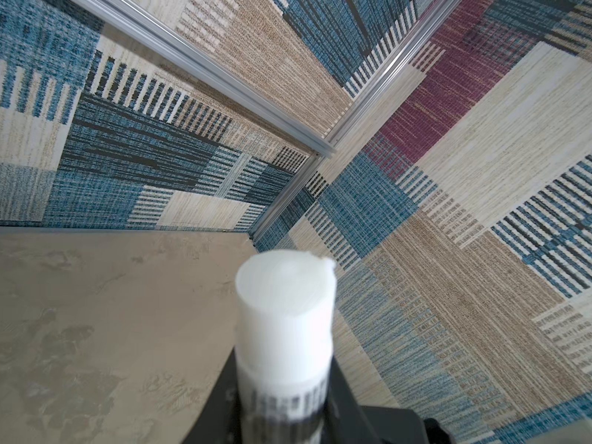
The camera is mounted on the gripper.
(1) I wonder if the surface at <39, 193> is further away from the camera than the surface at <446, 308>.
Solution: no
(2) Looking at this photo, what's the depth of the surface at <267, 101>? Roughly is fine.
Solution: 0.46 metres
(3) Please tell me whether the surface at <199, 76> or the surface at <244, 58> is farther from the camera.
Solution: the surface at <244, 58>
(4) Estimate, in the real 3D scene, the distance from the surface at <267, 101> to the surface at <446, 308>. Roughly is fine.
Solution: 0.57 metres
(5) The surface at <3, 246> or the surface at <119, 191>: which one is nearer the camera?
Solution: the surface at <3, 246>
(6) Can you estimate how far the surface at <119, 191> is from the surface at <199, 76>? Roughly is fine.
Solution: 0.29 metres
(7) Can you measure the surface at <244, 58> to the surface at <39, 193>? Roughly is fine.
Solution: 0.41 metres
